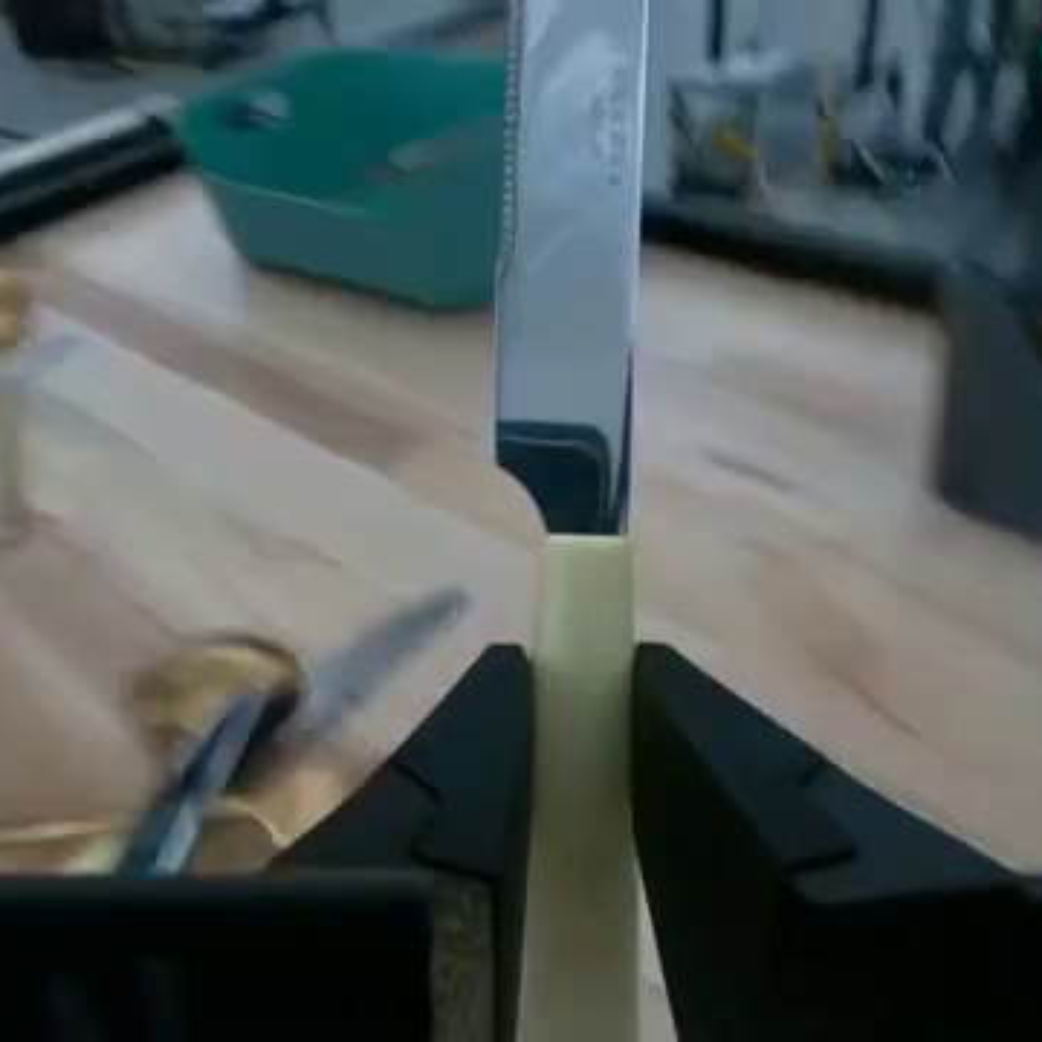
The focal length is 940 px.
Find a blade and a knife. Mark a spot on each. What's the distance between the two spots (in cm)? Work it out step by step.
Blade: pixel (554, 415), depth ≈ 10.5 cm
Knife: pixel (568, 186), depth ≈ 10.4 cm
Difference across the image ≈ 2.5 cm
Depth difference = 10.5 - 10.4 = 0.1 cm
Total distance = √(difference across the image² + depth difference²) = √(2.5² + 0.1²) = 2.5 cm
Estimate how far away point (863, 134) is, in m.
2.81
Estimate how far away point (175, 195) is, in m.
0.62
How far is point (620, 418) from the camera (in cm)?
10.6
